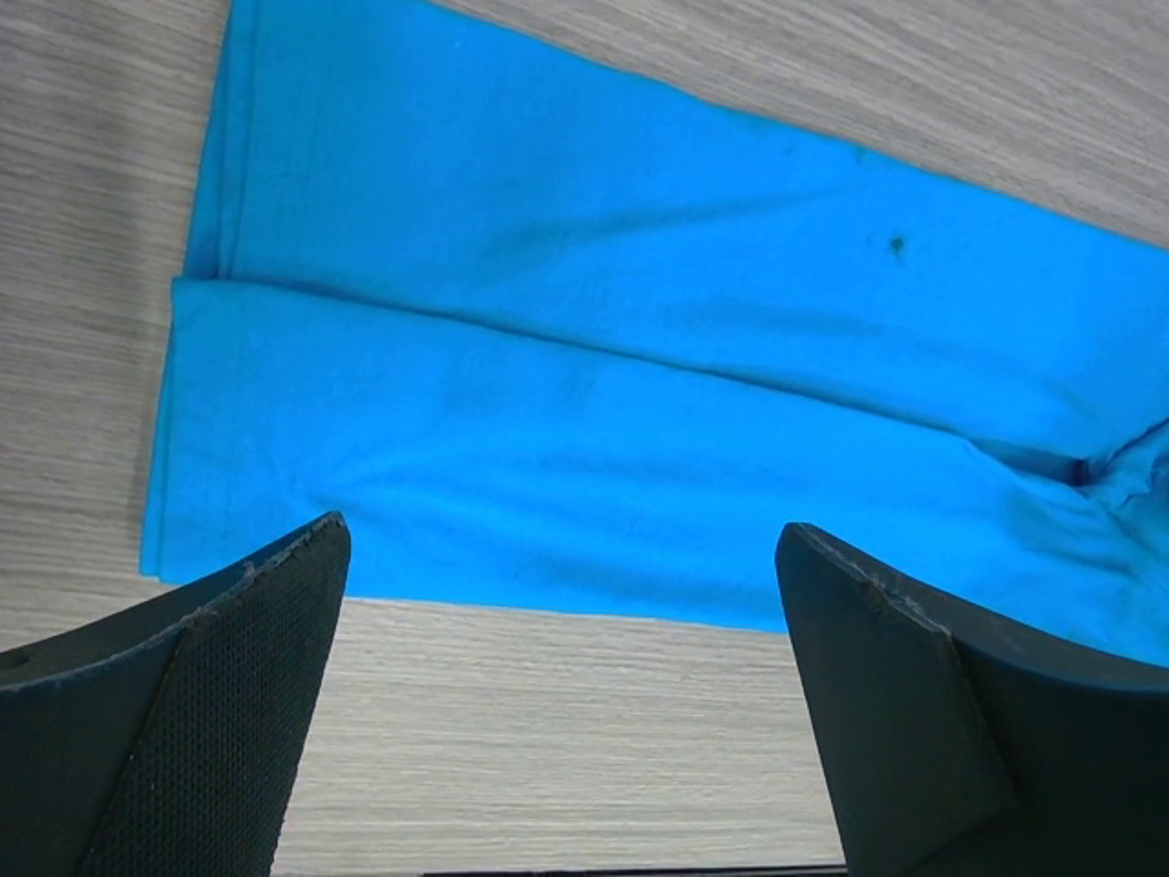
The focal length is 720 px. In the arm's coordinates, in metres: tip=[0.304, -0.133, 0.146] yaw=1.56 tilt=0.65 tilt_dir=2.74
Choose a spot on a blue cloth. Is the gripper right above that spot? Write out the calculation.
Blue cloth: pixel (558, 318)
Where the gripper would land: (475, 398)
Error right in the image ≈ 0.032 m
Error up in the image ≈ 0.029 m
Image right, in the arm's axes = (cos(yaw), sin(yaw)) = (cos(1.56), sin(1.56)) = (0.011, 1.000)
Image up, in the arm's axes = (-sin(yaw), cos(yaw)) = (-1.000, 0.011)
Move = error right × image right + error up × image up = 0.032 × (0.011, 1.000) + 0.029 × (-1.000, 0.011) = (-0.029, 0.032) m
Target = tip + move = (0.304, -0.133) + (-0.029, 0.032) = (0.275, -0.101) m
Length of the move = √((-0.029)² + 0.032²) = 0.043 m
Lined up (within 0.02 m)? 0.043 ≥ 0.02, so no
